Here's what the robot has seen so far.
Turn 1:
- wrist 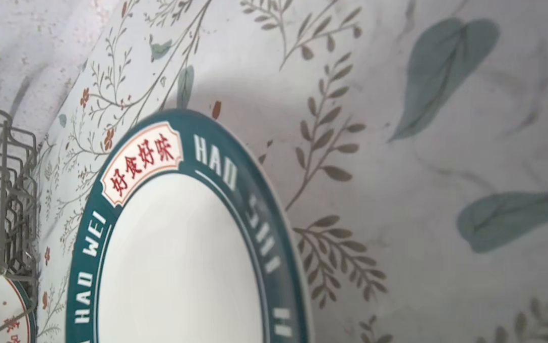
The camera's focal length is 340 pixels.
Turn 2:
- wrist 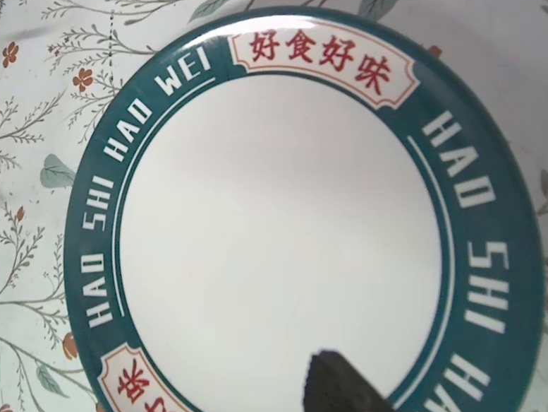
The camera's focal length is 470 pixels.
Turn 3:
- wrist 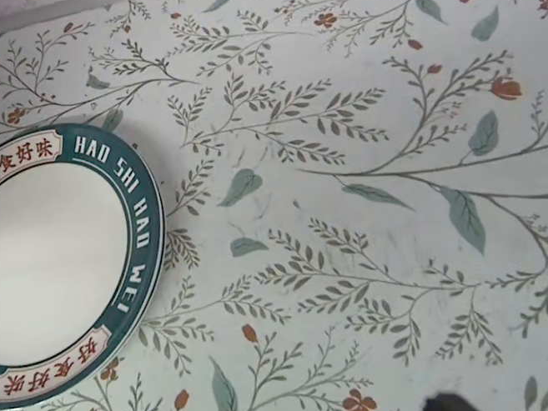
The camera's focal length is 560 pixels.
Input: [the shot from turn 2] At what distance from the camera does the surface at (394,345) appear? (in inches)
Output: 7.5
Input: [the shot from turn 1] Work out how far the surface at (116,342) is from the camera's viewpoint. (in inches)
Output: 6.7
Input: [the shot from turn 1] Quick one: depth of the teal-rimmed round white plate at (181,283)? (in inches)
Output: 5.8
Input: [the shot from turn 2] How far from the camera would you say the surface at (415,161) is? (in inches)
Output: 7.6
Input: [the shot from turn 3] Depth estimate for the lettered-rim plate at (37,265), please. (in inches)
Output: 14.4
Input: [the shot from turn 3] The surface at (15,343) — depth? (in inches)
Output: 13.4
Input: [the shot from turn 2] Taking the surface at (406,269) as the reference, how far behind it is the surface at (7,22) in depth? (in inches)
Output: 3.6
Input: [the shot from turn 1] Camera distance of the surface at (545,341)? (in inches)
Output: 3.2
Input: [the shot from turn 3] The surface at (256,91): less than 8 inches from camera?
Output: No
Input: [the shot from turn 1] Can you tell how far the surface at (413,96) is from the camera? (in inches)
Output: 4.3
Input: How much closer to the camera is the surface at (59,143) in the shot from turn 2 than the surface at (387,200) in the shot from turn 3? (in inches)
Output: 4.2
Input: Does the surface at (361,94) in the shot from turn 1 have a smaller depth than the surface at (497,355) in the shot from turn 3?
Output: Yes
